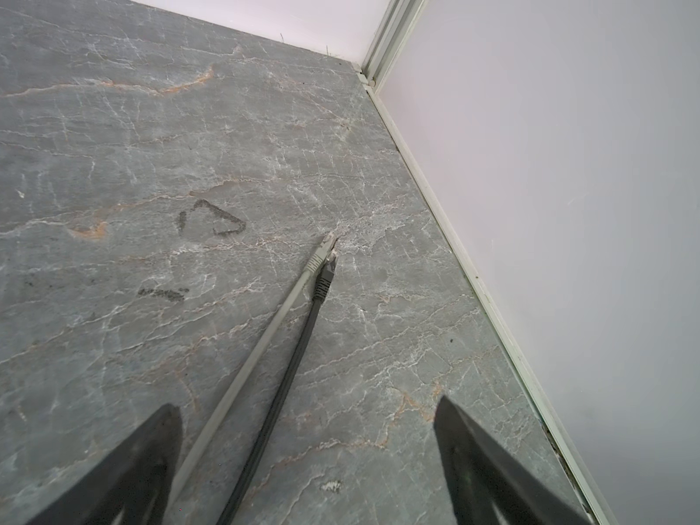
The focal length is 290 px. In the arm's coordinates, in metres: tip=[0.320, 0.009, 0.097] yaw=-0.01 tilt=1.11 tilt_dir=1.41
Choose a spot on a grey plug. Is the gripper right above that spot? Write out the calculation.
Grey plug: at (324, 247)
Where the gripper would land: (258, 444)
Error right in the image ≈ 0.039 m
Error up in the image ≈ 0.124 m
Image right, in the arm's axes = (cos(yaw), sin(yaw)) = (cos(-0.01), sin(-0.01)) = (1.000, -0.010)
Image up, in the arm's axes = (-sin(yaw), cos(yaw)) = (0.010, 1.000)
Move = error right × image right + error up × image up = 0.039 × (1.000, -0.010) + 0.124 × (0.010, 1.000) = (0.040, 0.124) m
Target = tip + move = (0.320, 0.009) + (0.040, 0.124) = (0.360, 0.133) m
Distance to move = √(0.040² + 0.124²) = 0.130 m
Lined up (within 0.02 m)? 0.130 ≥ 0.02, so no
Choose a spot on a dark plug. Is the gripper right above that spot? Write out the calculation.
Dark plug: at (325, 278)
Where the gripper would land: (258, 444)
Error right in the image ≈ 0.038 m
Error up in the image ≈ 0.097 m
Image right, in the arm's axes = (cos(yaw), sin(yaw)) = (cos(-0.01), sin(-0.01)) = (1.000, -0.010)
Image up, in the arm's axes = (-sin(yaw), cos(yaw)) = (0.010, 1.000)
Move = error right × image right + error up × image up = 0.038 × (1.000, -0.010) + 0.097 × (0.010, 1.000) = (0.039, 0.097) m
Target = tip + move = (0.320, 0.009) + (0.039, 0.097) = (0.359, 0.106) m
Distance to move = √(0.039² + 0.097²) = 0.105 m
Lined up (within 0.02 m)? 0.105 ≥ 0.02, so no
